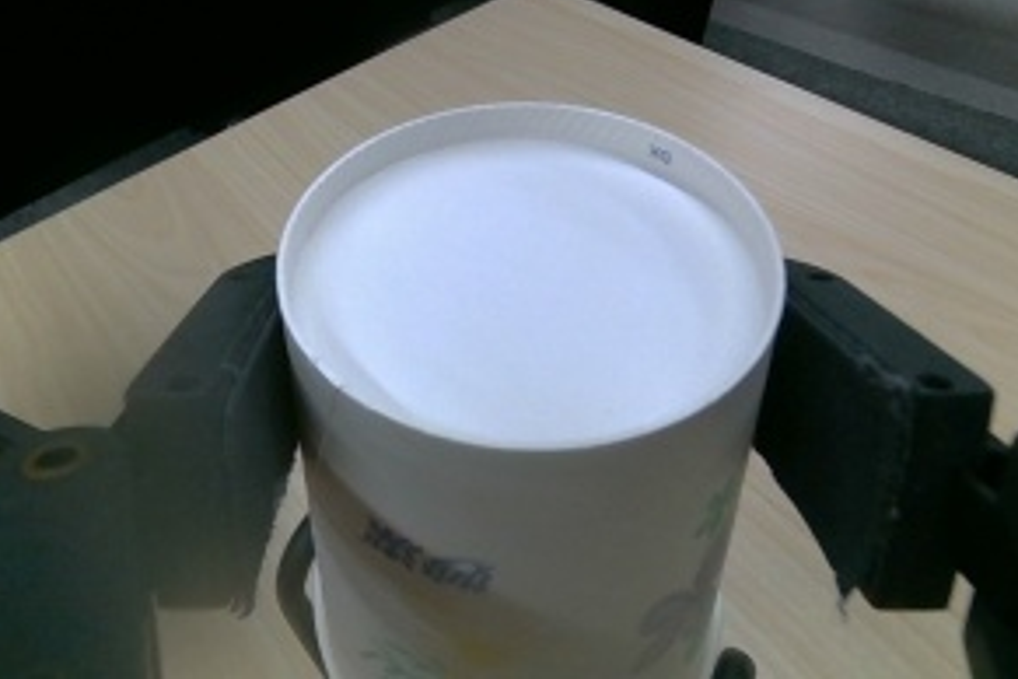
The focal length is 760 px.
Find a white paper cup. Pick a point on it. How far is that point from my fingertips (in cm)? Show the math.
Where the fingertips would meet: pixel (516, 302), depth ~ 11.2 cm
White paper cup: pixel (533, 257), depth ~ 8.6 cm
Ahead = object depth - fingertip depth = 8.6 - 11.2 = -2.6 cm
Right of the fingertips ~ 0.0 cm
Down from the fingertips ~ -0.7 cm
Total distance = sqrt(ahead**2 + right**2 + down**2) = sqrt((-2.6)**2 + 0.0**2 + (-0.7)**2) = 2.7 cm
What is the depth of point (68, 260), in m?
0.421
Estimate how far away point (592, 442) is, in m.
0.066
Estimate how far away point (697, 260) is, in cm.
8.5
